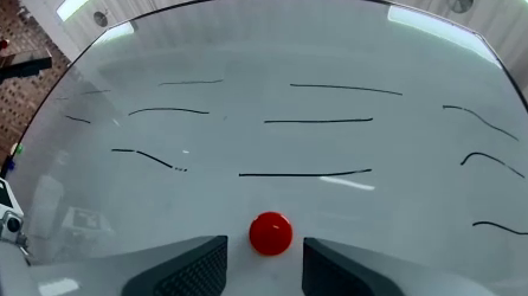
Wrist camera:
Teleop here, how wide is the magnet so I can set the jaws (cm)? Tell me briefly. Answer: The magnet: about 3 cm.
